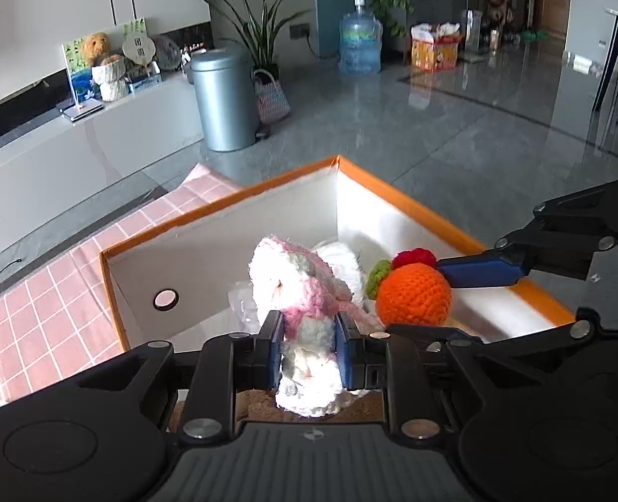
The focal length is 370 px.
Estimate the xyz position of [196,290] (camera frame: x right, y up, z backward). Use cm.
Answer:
(-9.3, -3.3, -29.7)

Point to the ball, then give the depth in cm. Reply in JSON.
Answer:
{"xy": [412, 300], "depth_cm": 17.6}

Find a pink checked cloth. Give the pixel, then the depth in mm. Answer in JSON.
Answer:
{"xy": [38, 297], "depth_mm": 345}

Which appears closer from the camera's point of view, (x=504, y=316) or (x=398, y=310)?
(x=398, y=310)

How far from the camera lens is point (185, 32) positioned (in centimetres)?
147.0

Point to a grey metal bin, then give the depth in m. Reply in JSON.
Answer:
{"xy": [224, 98], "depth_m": 1.320}

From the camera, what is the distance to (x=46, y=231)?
3.755 ft

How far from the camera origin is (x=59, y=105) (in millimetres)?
1226

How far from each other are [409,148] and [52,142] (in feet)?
4.50

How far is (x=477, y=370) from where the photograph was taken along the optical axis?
0.255 feet

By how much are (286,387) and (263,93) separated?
159.8 cm

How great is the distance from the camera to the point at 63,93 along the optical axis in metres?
1.21

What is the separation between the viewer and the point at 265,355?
4.03 inches

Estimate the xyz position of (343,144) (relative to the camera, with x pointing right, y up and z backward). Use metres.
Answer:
(0.139, 0.430, -1.454)

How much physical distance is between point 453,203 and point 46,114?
1.62 metres

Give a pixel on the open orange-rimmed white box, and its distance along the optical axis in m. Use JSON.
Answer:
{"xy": [222, 210], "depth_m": 0.270}

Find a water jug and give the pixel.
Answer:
(360, 41)

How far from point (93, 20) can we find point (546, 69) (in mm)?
3409

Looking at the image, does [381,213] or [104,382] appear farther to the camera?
[381,213]

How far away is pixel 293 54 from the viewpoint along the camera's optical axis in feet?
6.64

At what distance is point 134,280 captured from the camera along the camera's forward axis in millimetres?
258

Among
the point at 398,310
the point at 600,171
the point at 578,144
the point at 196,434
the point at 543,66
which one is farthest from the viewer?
the point at 543,66
